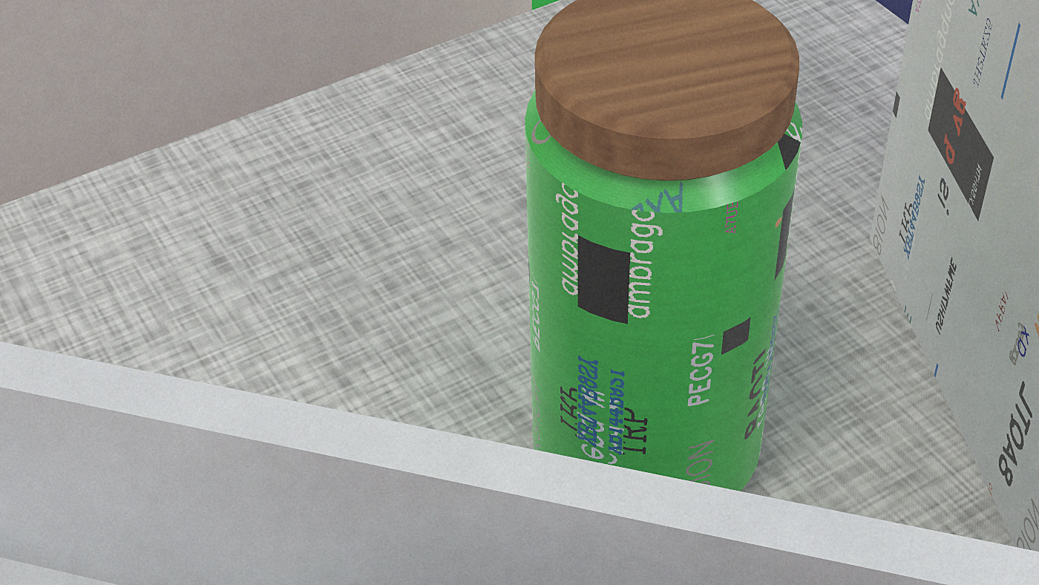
Could you estimate how far the jar at (659, 231) is from the camera in cm? Leave out the unit.
33.9

Of the two, the spot at pixel (898, 48) and the spot at pixel (955, 548), which one is farther back?
spot at pixel (898, 48)

Which of the two, the spot at pixel (419, 495) or the spot at pixel (999, 442), is further from the camera?
spot at pixel (999, 442)

Depth of the spot at pixel (318, 179) from the viewer in cm? Leave out the unit.
52.2

Estimate the camera's range to the spot at pixel (682, 211). [cm] Leave out the unit.
33.5

Depth of the spot at pixel (165, 511) from the viewer in cm? Leave out the unit.
37.6

